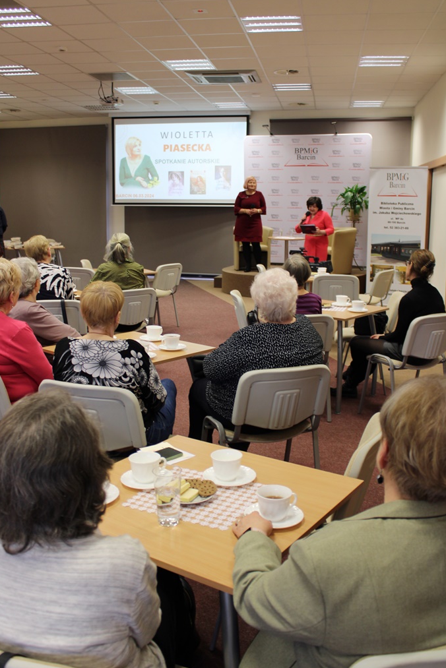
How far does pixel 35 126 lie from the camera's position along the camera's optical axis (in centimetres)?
1433

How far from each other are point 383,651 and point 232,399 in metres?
1.82

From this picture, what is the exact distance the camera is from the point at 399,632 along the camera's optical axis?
3.65 ft

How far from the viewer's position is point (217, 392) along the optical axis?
9.86ft

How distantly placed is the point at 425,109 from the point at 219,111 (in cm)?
405

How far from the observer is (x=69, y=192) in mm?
14247

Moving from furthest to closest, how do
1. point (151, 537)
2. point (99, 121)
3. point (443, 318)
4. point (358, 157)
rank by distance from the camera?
point (99, 121)
point (358, 157)
point (443, 318)
point (151, 537)

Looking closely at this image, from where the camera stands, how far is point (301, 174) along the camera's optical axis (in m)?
11.8

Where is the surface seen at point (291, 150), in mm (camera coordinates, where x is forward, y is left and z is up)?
(11816, -1338, 3573)

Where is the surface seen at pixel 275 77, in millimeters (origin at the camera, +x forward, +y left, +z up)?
(9202, -793, 3884)

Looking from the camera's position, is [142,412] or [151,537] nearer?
[151,537]

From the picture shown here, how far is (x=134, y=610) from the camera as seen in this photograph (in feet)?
3.63

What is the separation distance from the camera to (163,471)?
175cm

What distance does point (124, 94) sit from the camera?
35.2 feet

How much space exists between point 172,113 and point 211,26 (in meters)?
6.03

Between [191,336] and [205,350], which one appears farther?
[191,336]

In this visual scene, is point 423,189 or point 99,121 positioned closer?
point 423,189

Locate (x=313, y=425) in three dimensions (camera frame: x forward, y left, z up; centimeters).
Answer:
(306, -45, -46)

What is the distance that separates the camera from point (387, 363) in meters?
4.49

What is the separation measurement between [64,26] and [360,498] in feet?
21.7

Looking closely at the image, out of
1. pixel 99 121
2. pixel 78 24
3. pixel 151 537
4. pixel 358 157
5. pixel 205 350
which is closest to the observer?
pixel 151 537

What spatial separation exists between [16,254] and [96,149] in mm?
3204

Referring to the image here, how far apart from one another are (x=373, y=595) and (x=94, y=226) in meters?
13.8
